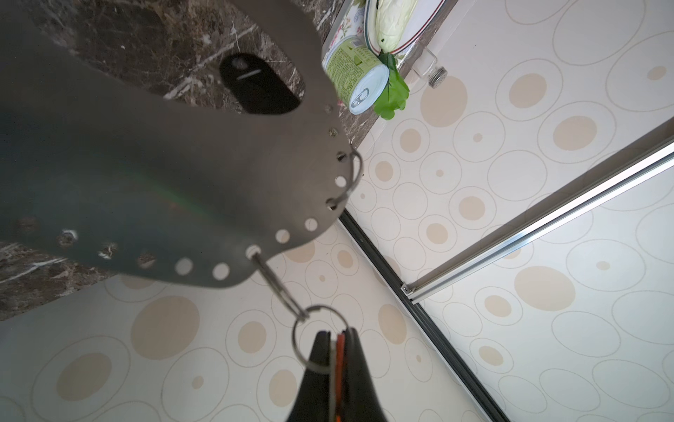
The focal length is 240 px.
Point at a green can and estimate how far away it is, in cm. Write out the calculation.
Position in the image: (356, 72)
Endpoints: (331, 49), (376, 98)
Apparent size = √((376 - 331)² + (98 - 49)²) = 67 px
True size ≈ 9.2 cm
Depth = focal length × true size / apparent size = 240 × 9.2 / 67 = 33.0 cm
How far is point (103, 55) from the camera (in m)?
0.176
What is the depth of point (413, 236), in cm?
70.5
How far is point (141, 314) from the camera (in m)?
0.429
